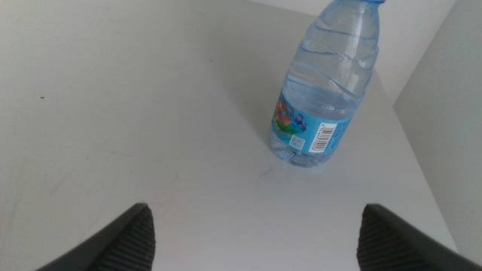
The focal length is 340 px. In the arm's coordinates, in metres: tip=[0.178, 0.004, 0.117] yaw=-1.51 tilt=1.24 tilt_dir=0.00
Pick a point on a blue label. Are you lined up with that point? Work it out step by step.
Blue label: pixel (310, 131)
Going straight down, the gripper lands: below the image
Gap right in the image ≈ 0.062 m
Gap up in the image ≈ 0.142 m
Image right, in the arm's axes = (cos(yaw), sin(yaw)) = (cos(-1.51), sin(-1.51)) = (0.061, -0.998)
Image up, in the arm's axes = (-sin(yaw), cos(yaw)) = (0.998, 0.061)
Move = gap right · image right + gap up · image up = 0.062 · (0.061, -0.998) + 0.142 · (0.998, 0.061) = (0.145, -0.053) m
Target = tip + move = (0.178, 0.004) + (0.145, -0.053) = (0.323, -0.049) m
Length of the move = √(0.145² + (-0.053)²) = 0.154 m
Lined up (within 0.02 m)? 0.154 ≥ 0.02, so no
